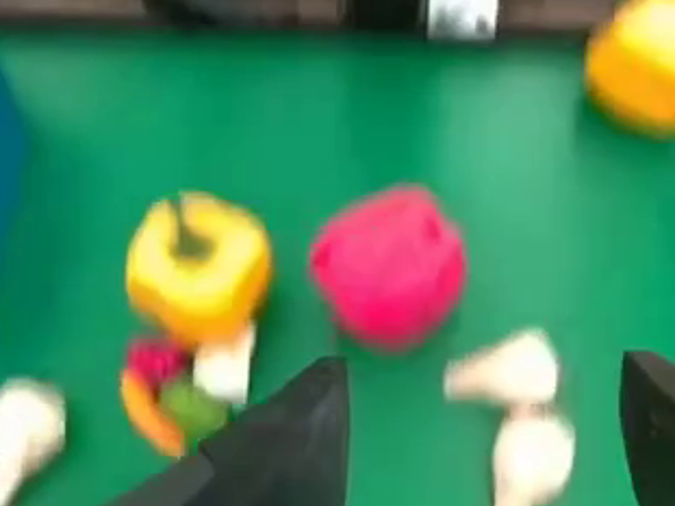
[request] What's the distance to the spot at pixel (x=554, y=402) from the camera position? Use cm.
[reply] 41.1 cm.
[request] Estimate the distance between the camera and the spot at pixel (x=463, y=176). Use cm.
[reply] 48.8 cm.
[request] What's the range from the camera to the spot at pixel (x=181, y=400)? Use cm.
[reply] 41.3 cm.
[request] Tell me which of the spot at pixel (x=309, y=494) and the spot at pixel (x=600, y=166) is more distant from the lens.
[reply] The spot at pixel (x=600, y=166).
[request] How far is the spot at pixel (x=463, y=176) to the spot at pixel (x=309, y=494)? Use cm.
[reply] 42.5 cm.
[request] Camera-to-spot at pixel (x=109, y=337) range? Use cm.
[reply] 46.2 cm.
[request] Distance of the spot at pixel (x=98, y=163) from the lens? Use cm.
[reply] 52.2 cm.
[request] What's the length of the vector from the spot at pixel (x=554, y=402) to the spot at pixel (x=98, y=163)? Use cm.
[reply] 35.5 cm.
